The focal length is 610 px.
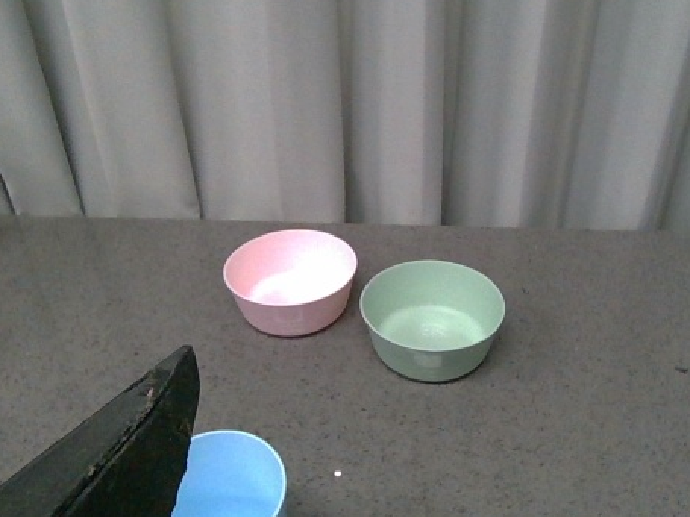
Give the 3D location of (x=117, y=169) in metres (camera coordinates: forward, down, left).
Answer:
(0.687, -0.101, 0.253)

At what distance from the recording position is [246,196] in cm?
70.4

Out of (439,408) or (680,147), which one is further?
(680,147)

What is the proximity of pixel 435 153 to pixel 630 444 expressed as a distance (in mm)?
353

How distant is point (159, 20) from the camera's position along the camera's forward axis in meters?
0.598

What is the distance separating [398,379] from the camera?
1.589 ft

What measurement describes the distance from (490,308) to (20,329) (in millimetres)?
418

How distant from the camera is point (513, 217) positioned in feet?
2.262

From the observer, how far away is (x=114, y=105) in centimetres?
63.7

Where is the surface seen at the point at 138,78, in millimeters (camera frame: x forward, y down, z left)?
(619, -184, 210)

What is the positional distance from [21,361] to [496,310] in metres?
0.399

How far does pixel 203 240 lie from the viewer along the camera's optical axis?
0.680 metres

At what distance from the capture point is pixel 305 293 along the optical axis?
59.0cm

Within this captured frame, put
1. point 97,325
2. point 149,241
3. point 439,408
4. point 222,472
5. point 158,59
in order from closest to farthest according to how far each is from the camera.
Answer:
point 222,472 < point 439,408 < point 97,325 < point 158,59 < point 149,241

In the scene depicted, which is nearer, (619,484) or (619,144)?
(619,484)

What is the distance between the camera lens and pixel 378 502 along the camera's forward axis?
1.295ft

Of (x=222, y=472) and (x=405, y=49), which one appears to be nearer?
(x=222, y=472)

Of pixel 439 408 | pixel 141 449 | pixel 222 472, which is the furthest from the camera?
pixel 439 408

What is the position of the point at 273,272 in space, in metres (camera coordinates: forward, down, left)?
(0.603, 0.013, 0.069)

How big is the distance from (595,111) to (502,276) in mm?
219

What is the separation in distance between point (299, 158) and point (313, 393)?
283 millimetres

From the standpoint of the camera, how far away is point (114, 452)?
0.253 feet

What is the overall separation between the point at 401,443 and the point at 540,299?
21.7cm
